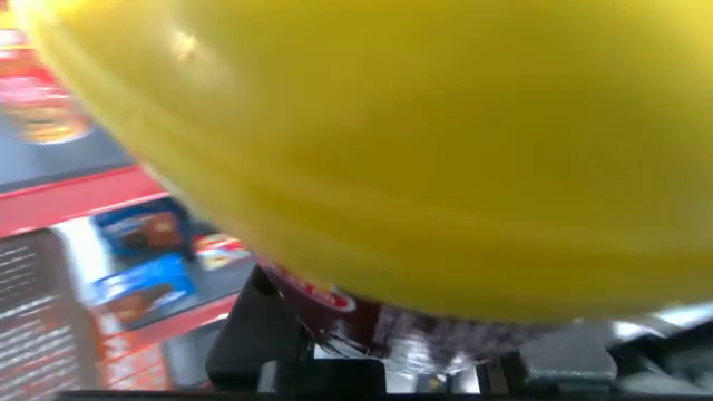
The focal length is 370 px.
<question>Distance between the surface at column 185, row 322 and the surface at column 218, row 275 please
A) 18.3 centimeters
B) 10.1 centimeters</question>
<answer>B) 10.1 centimeters</answer>
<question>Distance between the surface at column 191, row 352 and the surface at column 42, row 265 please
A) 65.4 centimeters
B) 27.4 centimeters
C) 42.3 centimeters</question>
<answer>A) 65.4 centimeters</answer>
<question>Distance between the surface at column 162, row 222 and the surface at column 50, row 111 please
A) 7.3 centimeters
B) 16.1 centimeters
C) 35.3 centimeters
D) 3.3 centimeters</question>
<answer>C) 35.3 centimeters</answer>
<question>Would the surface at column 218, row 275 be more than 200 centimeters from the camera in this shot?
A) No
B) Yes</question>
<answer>A) No</answer>
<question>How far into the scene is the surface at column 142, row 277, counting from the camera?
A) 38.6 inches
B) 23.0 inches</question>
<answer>B) 23.0 inches</answer>
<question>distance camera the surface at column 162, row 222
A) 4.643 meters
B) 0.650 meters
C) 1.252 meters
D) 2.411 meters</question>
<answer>B) 0.650 meters</answer>
